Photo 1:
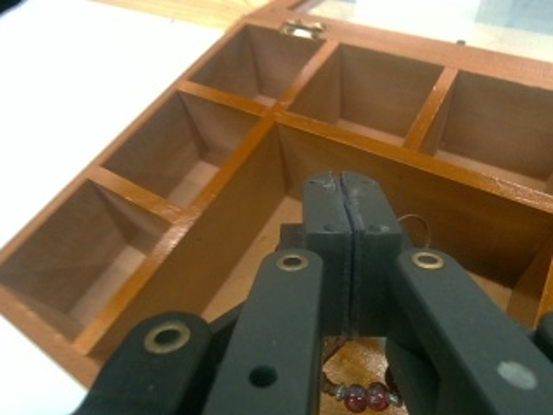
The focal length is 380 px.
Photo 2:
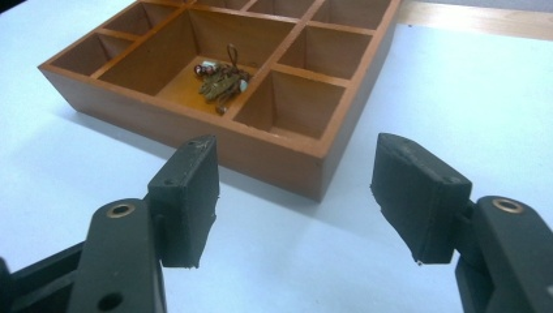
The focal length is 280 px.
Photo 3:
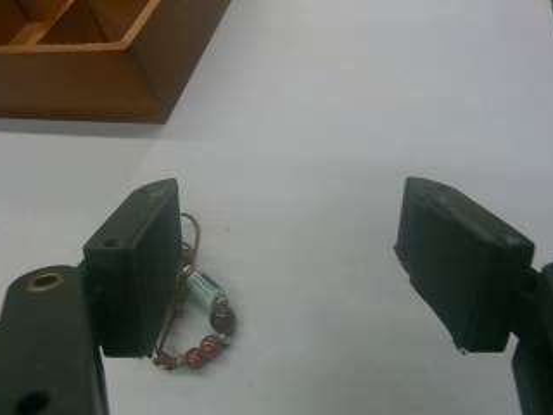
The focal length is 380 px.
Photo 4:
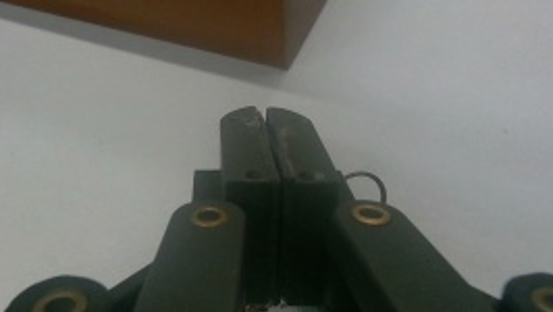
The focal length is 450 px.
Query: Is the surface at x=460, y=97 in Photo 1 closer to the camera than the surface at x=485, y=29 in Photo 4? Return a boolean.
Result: true
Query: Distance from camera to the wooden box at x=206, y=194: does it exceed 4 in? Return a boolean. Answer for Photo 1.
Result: true
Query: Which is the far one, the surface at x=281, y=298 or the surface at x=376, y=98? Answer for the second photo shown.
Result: the surface at x=376, y=98
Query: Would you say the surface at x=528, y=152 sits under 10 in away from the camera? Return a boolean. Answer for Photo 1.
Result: true
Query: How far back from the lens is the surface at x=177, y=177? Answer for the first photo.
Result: 8.8 in
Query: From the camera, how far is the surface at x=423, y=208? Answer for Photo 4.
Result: 6.7 in
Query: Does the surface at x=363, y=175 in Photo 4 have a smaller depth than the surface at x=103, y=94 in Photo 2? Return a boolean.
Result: true
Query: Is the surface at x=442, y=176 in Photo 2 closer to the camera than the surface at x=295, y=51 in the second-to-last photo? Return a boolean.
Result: true
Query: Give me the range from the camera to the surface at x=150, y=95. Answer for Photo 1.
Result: 11.5 in
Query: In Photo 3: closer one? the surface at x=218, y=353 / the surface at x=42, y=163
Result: the surface at x=218, y=353
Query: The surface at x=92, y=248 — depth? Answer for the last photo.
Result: 6.6 in
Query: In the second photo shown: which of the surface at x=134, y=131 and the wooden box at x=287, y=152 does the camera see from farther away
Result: the surface at x=134, y=131
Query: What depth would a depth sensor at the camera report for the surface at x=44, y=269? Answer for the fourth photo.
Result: 6.5 in
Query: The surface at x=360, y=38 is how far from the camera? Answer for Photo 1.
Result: 7.7 in
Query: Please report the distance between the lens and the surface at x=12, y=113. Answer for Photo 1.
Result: 12.4 in
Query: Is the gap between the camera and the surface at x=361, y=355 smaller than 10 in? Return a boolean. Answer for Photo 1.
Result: true
